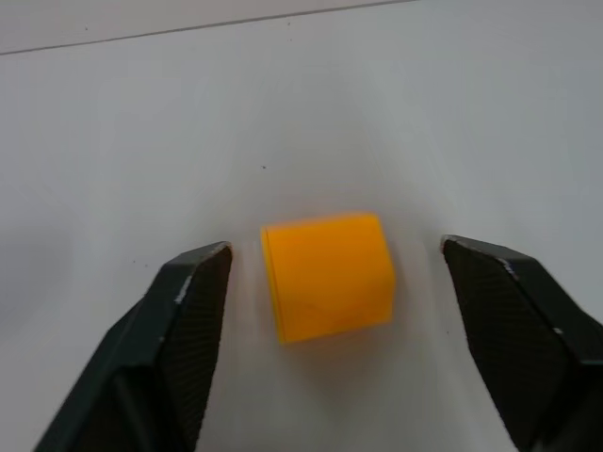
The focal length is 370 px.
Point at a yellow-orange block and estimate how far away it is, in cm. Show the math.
Position in the image: (327, 273)
Edges: (269, 286), (392, 263)
Span in the image = sqrt((392 - 269)^2 + (286 - 263)^2) = 125 px
Real span: about 3.2 cm
Distance from the camera = focal length * real span / span in the image = 370 * 3.2 / 125 = 9.5 cm
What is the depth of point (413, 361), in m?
0.094
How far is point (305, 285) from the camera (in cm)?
9.2
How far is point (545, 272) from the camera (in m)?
0.068
